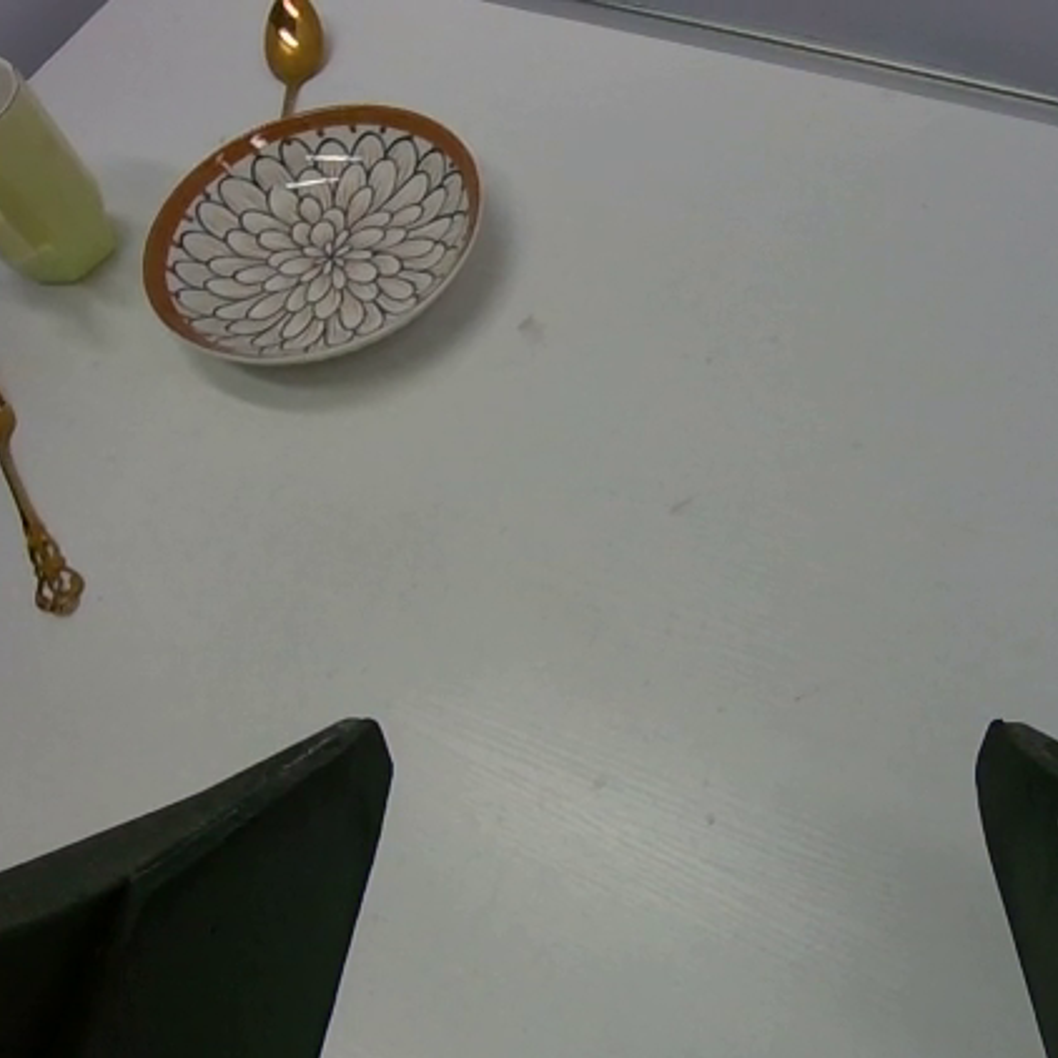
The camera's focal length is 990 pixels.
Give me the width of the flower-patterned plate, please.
about 20.2 cm

